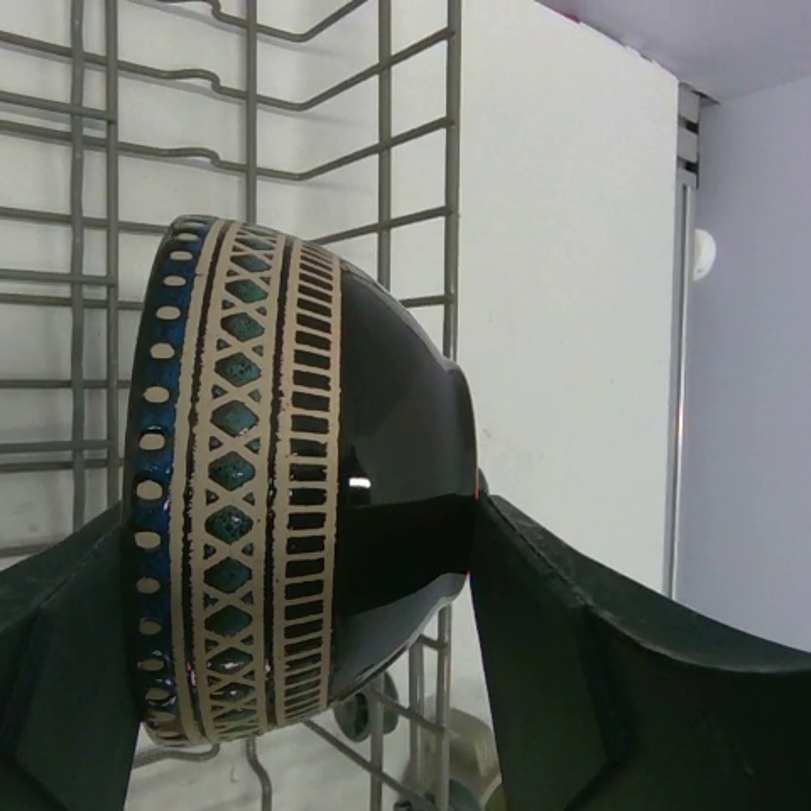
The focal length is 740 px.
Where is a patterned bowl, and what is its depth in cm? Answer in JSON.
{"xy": [301, 468], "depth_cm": 10.9}
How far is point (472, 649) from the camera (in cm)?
38.8
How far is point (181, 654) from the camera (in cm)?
11.0
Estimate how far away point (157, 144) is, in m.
0.278
